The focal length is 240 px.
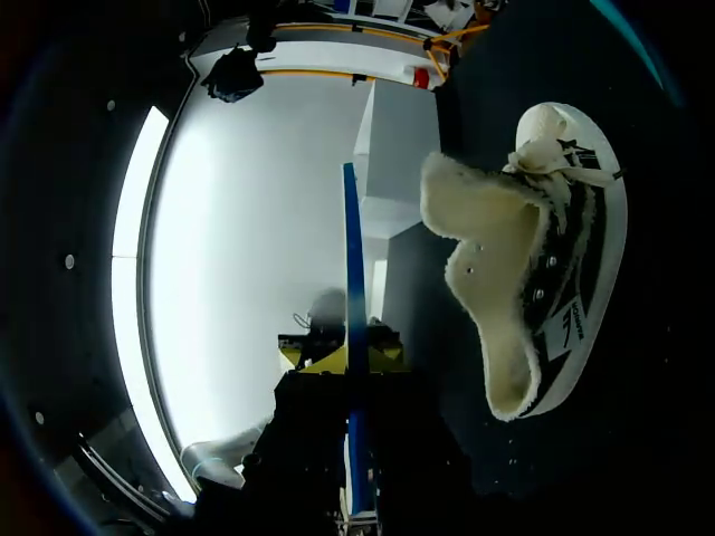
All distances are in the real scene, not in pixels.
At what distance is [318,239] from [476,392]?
4.893 feet

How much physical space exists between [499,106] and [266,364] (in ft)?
6.339

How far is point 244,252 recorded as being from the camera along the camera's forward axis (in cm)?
157.2

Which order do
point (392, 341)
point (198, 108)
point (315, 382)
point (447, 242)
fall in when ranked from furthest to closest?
point (198, 108) > point (447, 242) > point (392, 341) > point (315, 382)

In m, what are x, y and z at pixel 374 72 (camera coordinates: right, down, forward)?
(0.155, -1.823, 1.672)

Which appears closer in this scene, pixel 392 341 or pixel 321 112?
pixel 392 341

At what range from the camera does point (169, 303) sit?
1.518m

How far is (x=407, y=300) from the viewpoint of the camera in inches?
21.27

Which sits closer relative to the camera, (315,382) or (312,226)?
(315,382)

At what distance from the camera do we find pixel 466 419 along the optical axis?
0.783 feet

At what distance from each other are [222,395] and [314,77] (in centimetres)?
289.3

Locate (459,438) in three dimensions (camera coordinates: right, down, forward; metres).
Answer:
(0.140, 0.239, 0.237)

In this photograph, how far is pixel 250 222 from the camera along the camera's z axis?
1566mm

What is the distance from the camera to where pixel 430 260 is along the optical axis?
1.408ft

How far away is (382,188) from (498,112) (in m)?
0.226

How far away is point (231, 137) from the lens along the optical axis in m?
1.507

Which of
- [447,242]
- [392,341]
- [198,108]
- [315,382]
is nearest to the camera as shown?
[315,382]

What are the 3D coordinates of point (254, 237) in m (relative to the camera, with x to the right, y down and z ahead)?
(-0.749, -0.200, 1.575)

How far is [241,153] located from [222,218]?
1.732ft

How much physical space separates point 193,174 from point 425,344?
6.671ft

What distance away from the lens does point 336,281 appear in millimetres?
1651

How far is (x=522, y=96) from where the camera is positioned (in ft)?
0.548

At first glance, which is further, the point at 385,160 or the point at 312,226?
the point at 312,226
